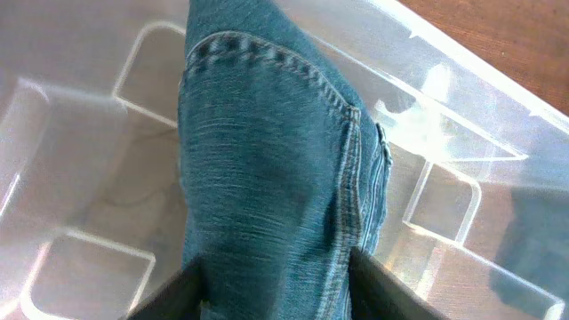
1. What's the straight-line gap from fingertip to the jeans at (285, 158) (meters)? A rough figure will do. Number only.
0.03
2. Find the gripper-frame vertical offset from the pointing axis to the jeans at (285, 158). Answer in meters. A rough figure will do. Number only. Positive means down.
-0.03
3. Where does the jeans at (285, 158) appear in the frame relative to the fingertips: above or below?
above
